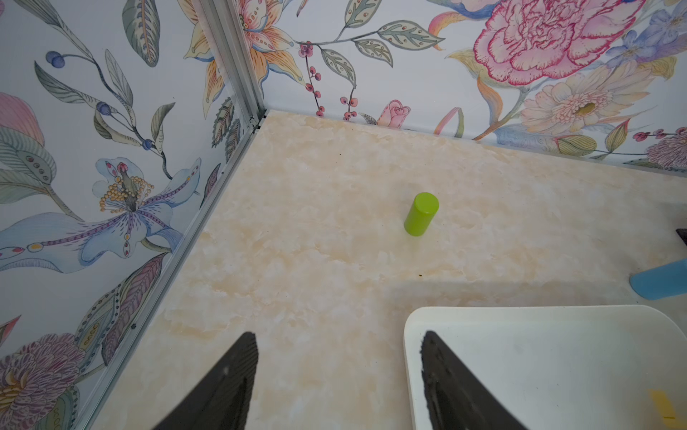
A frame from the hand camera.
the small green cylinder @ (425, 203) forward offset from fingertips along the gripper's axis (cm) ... 20
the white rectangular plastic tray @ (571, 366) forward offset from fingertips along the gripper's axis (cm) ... 9
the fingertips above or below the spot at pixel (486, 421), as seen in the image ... above
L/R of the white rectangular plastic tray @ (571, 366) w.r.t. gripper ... right
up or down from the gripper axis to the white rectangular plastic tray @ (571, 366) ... down
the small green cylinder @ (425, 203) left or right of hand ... right
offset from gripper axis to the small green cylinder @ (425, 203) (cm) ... right: 10, then down: 4
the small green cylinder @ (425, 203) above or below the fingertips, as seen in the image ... above
